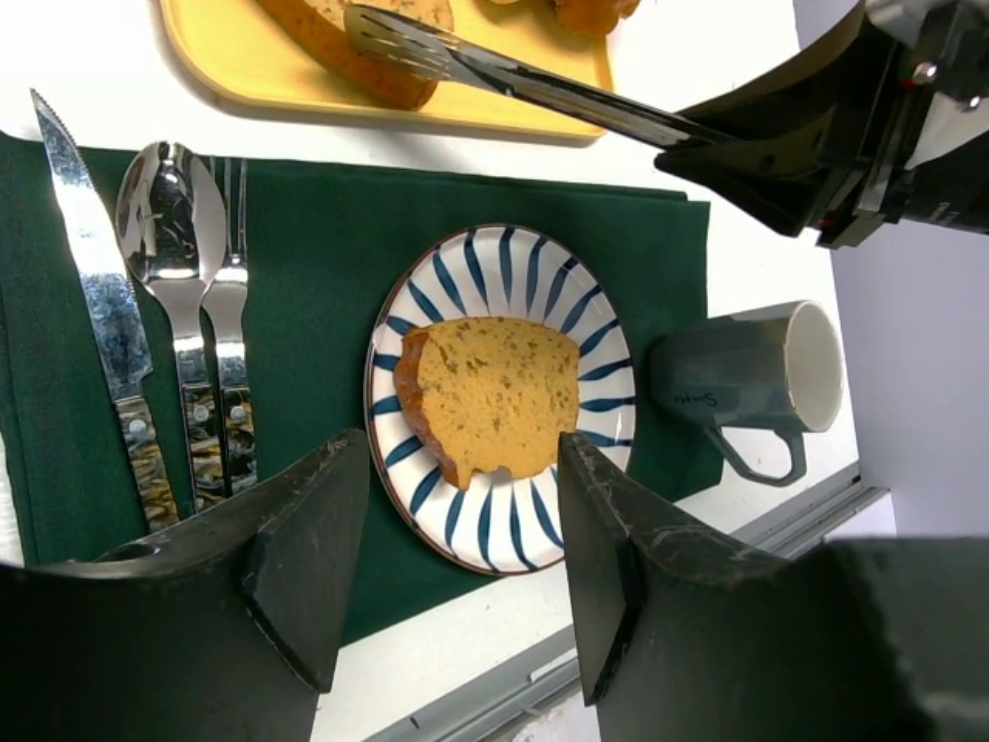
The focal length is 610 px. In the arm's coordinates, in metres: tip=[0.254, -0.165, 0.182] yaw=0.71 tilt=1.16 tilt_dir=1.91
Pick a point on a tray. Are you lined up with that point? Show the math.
Tray: pixel (218, 37)
Where the gripper would land if lowered vertically: (253, 452)
Gap right in the picture ≈ -0.025 m
Gap up in the picture ≈ 0.193 m
Picture right, in the arm's axes = (cos(yaw), sin(yaw)) = (cos(0.71), sin(0.71)) = (0.758, 0.652)
Picture up, in the arm's axes = (-sin(yaw), cos(yaw)) = (-0.652, 0.758)
Move = gap right × picture right + gap up × picture up = -0.025 × (0.758, 0.652) + 0.193 × (-0.652, 0.758) = (-0.145, 0.130) m
Goal = tip + move = (0.254, -0.165) + (-0.145, 0.130) = (0.109, -0.035) m
Distance to move = √((-0.145)² + 0.130²) = 0.195 m
Lined up (within 0.02 m)? 0.195 ≥ 0.02, so no
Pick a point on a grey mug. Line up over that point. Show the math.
Grey mug: pixel (761, 367)
Where the gripper would land if lowered vertically: (253, 452)
Gap right in the picture ≈ 0.273 m
Gap up in the picture ≈ 0.054 m
Picture right, in the arm's axes = (cos(yaw), sin(yaw)) = (cos(0.71), sin(0.71)) = (0.758, 0.652)
Picture up, in the arm's axes = (-sin(yaw), cos(yaw)) = (-0.652, 0.758)
Move = gap right × picture right + gap up × picture up = 0.273 × (0.758, 0.652) + 0.054 × (-0.652, 0.758) = (0.172, 0.219) m
Goal = tip + move = (0.254, -0.165) + (0.172, 0.219) = (0.426, 0.054) m
Distance to move = √(0.172² + 0.219²) = 0.278 m
Lined up before the move (within 0.02 m)? 0.278 ≥ 0.02, so no
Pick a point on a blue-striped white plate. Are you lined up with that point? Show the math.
Blue-striped white plate: pixel (502, 271)
Where the gripper would land if lowered vertically: (253, 452)
Gap right in the picture ≈ 0.141 m
Gap up in the picture ≈ 0.110 m
Picture right, in the arm's axes = (cos(yaw), sin(yaw)) = (cos(0.71), sin(0.71)) = (0.758, 0.652)
Picture up, in the arm's axes = (-sin(yaw), cos(yaw)) = (-0.652, 0.758)
Move = gap right × picture right + gap up × picture up = 0.141 × (0.758, 0.652) + 0.110 × (-0.652, 0.758) = (0.035, 0.175) m
Goal = tip + move = (0.254, -0.165) + (0.035, 0.175) = (0.289, 0.010) m
Distance to move = √(0.035² + 0.175²) = 0.178 m
Lined up (within 0.02 m)? 0.178 ≥ 0.02, so no
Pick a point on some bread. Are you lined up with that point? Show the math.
Bread: pixel (486, 385)
Where the gripper would land if lowered vertically: (253, 452)
Gap right in the picture ≈ 0.111 m
Gap up in the picture ≈ 0.036 m
Picture right, in the arm's axes = (cos(yaw), sin(yaw)) = (cos(0.71), sin(0.71)) = (0.758, 0.652)
Picture up, in the arm's axes = (-sin(yaw), cos(yaw)) = (-0.652, 0.758)
Move = gap right × picture right + gap up × picture up = 0.111 × (0.758, 0.652) + 0.036 × (-0.652, 0.758) = (0.061, 0.100) m
Goal = tip + move = (0.254, -0.165) + (0.061, 0.100) = (0.315, -0.065) m
Distance to move = √(0.061² + 0.100²) = 0.117 m
Lined up (within 0.02 m)? 0.117 ≥ 0.02, so no
